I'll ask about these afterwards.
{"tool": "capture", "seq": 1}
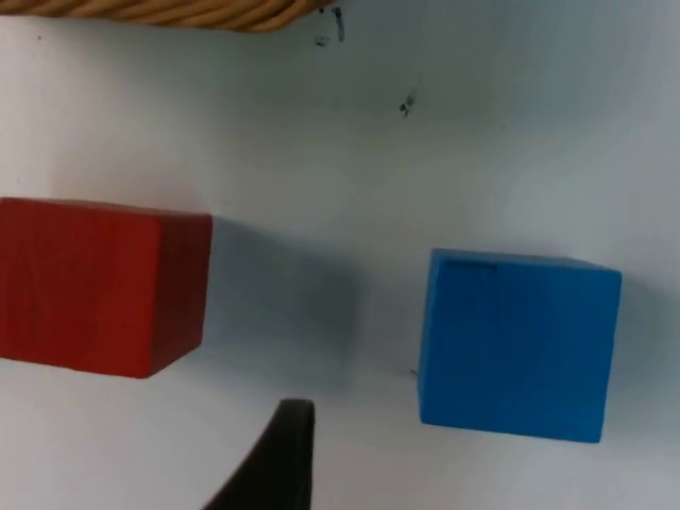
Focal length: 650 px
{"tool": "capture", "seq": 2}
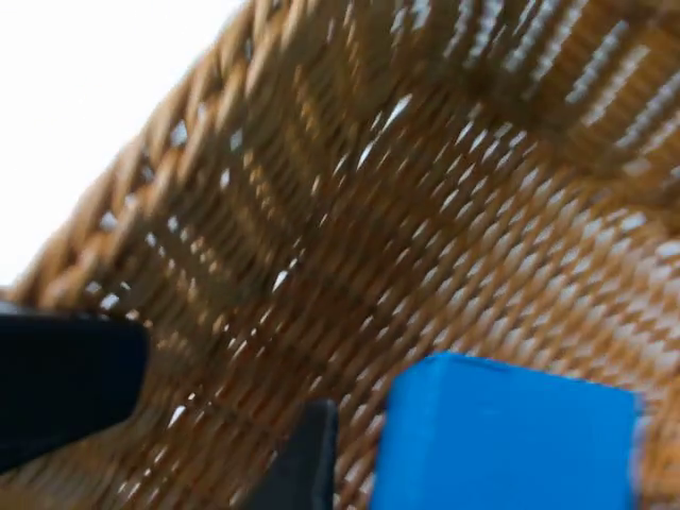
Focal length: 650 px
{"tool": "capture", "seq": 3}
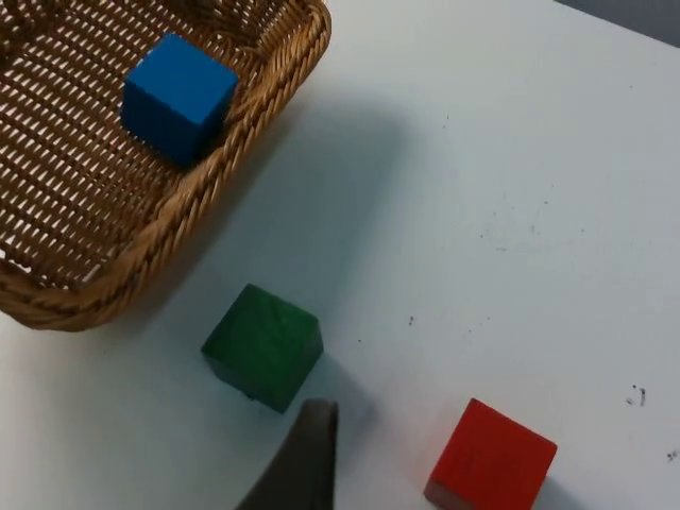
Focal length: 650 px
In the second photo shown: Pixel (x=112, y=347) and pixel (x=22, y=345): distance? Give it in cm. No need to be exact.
Best guess: 2 cm.
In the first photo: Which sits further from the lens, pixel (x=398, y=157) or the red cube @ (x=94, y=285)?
The more distant is pixel (x=398, y=157).
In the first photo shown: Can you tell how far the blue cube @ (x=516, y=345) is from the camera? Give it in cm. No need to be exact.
Around 18 cm.
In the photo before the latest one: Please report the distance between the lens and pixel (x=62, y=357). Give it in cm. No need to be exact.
Around 12 cm.
